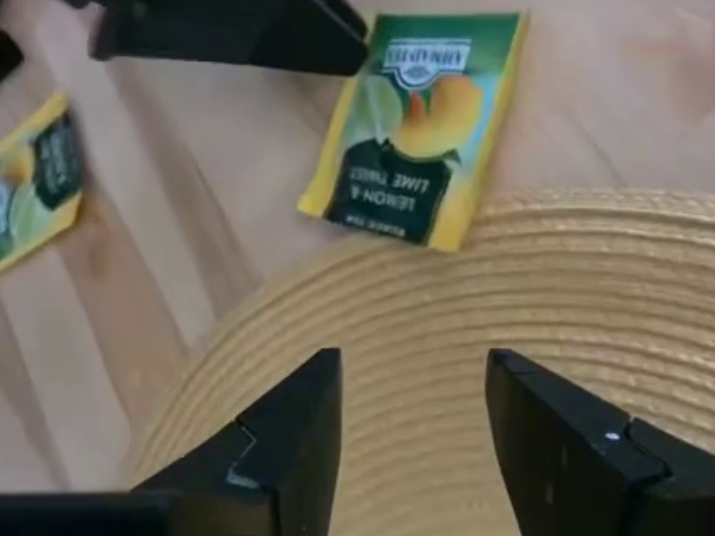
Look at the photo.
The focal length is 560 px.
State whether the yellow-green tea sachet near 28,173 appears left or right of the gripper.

The lateral correction needed for the yellow-green tea sachet near 28,173 is to the left.

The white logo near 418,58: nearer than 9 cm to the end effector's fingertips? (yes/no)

no

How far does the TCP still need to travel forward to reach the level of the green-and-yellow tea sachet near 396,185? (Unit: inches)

The remaining forward travel before the fingers are even with the green-and-yellow tea sachet near 396,185 is 3.4 in.

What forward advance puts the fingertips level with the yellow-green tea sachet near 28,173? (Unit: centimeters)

The forward offset of the yellow-green tea sachet near 28,173 from the gripper's fingertips along the gripper's axis is 17.5 cm.

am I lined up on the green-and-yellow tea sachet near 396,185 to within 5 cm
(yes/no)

yes

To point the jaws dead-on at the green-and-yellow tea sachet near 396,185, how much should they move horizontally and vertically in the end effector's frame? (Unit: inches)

The sideways and vertical offset from the gripper's axis to the green-and-yellow tea sachet near 396,185 is 0.1 in left and 0.9 in up.

